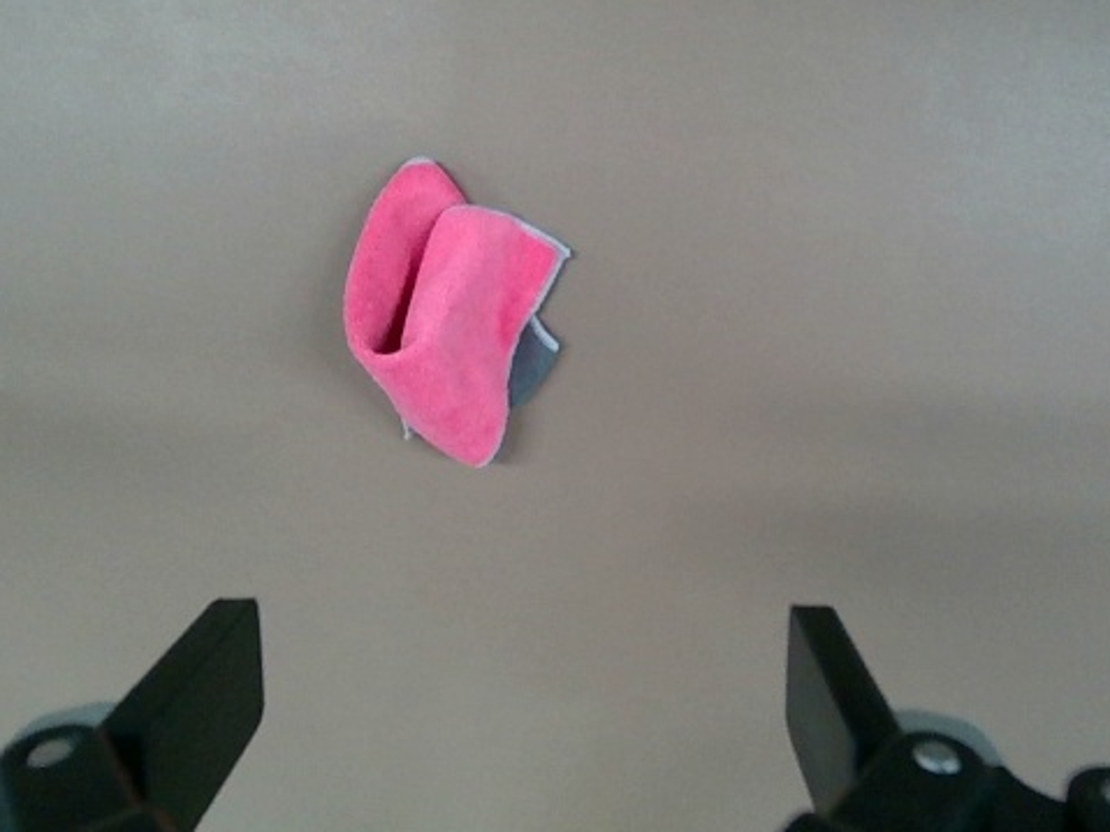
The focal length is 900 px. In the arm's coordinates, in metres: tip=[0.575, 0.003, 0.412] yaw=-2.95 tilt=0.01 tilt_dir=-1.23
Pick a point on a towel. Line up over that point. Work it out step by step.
Towel: pixel (453, 337)
Going straight down, the gripper lands at: (570, 321)
Error right in the image ≈ -0.066 m
Error up in the image ≈ 0.000 m
Image right, in the arm's axes = (cos(yaw), sin(yaw)) = (cos(-2.95), sin(-2.95)) = (-0.982, -0.190)
Image up, in the arm's axes = (-sin(yaw), cos(yaw)) = (0.190, -0.982)
Move = error right * image right + error up * image up = -0.066 * (-0.982, -0.190) + 0.000 * (0.190, -0.982) = (0.065, 0.013) m
Target = tip + move = (0.575, 0.003) + (0.065, 0.013) = (0.640, 0.016) m
Length of the move = sqrt(0.065^2 + 0.013^2) = 0.066 m
Lined up before the move (within 0.02 m)? 0.066 >= 0.02, so no
